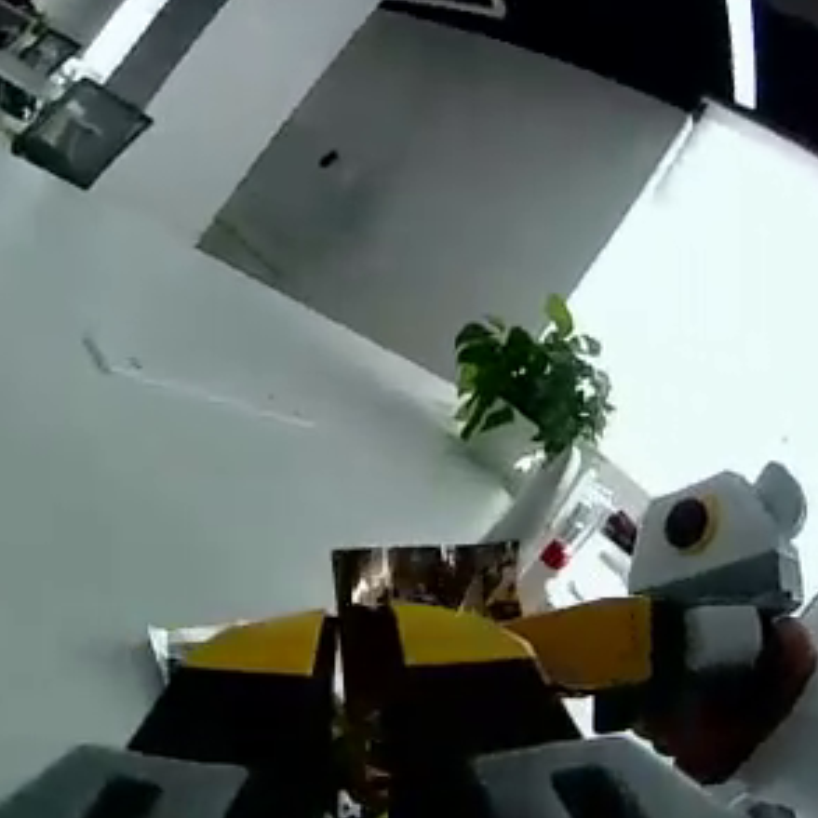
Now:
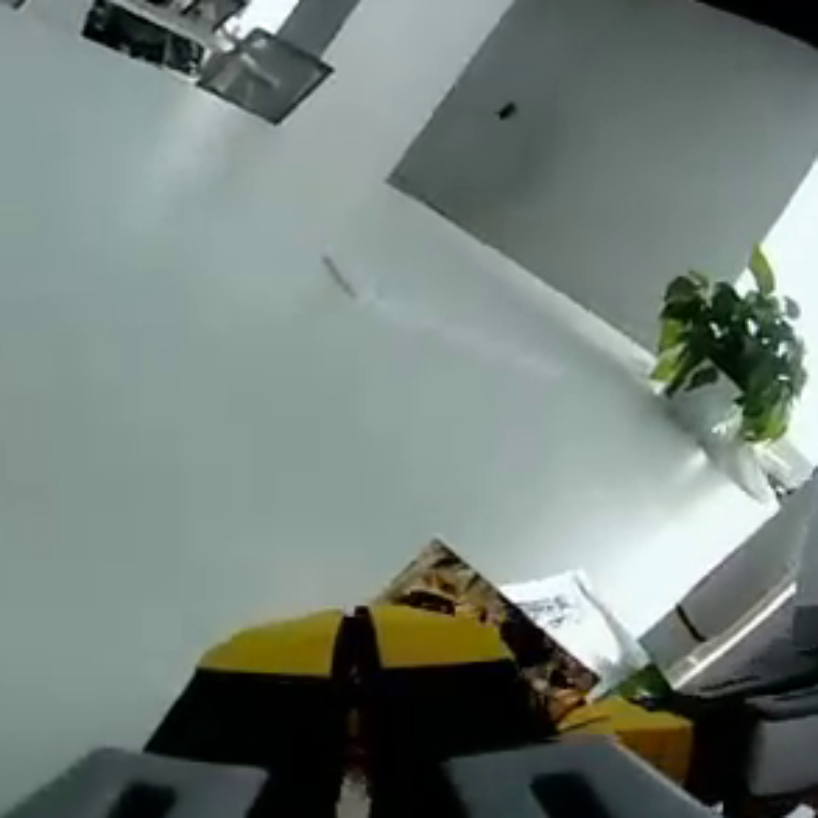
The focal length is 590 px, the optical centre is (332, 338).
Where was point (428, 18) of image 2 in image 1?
[255, 68]
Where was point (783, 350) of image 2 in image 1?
[580, 388]
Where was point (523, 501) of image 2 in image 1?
[243, 553]
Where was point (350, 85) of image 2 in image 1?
[174, 134]
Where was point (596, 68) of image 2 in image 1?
[420, 116]
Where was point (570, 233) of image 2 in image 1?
[389, 277]
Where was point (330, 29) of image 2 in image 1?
[157, 78]
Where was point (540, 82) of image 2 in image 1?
[364, 130]
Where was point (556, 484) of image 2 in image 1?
[289, 536]
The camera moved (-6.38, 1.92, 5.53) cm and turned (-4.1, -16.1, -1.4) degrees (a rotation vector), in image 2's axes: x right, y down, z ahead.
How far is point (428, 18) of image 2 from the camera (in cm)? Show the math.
Match in image 1: (255, 68)
Lens distortion: too large to triangulate
Estimated depth ≈ 253.3 cm
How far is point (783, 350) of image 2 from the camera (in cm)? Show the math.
Match in image 1: (580, 388)
Lens distortion: too large to triangulate
Estimated depth ≈ 86.1 cm
